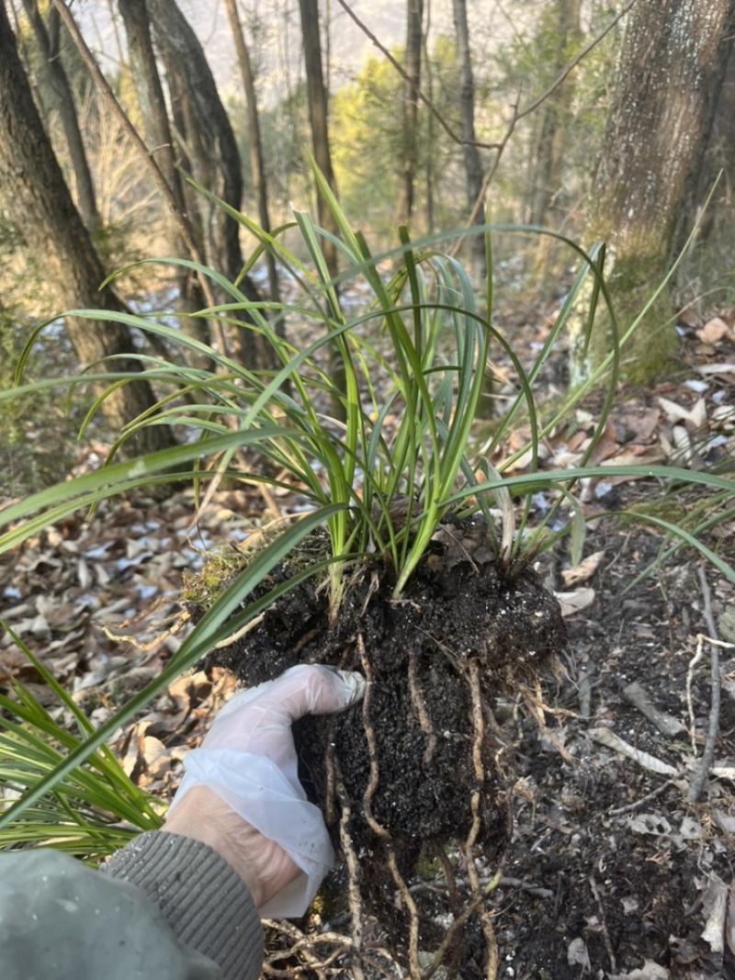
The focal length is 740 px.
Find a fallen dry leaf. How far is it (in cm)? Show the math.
Location: (631, 751)
Edge pixels: (589, 729), (677, 775)
Span in the image = √((677 - 589)² + (775 - 729)²) = 99 px
Real span ≈ 8.3 cm
Depth = focal length · real span / span in the image = 740 · 8.3 / 99 = 62.0 cm
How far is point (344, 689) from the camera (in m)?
0.487
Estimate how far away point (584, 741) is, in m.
0.635
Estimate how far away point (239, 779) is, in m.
0.473
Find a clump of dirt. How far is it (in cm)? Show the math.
Location: (412, 707)
Edge pixels: (394, 942), (441, 525)
Span in the image = √((441 - 394)² + (942 - 525)²) = 420 px
Real span ≈ 27.2 cm
Depth = focal length · real span / span in the image = 740 · 27.2 / 420 = 47.9 cm
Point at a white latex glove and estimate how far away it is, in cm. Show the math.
Location: (268, 776)
Edge pixels: (261, 913), (287, 670)
Span in the image = √((287 - 261)² + (913 - 670)²) = 244 px
Real span ≈ 15.9 cm
Depth = focal length · real span / span in the image = 740 · 15.9 / 244 = 48.2 cm
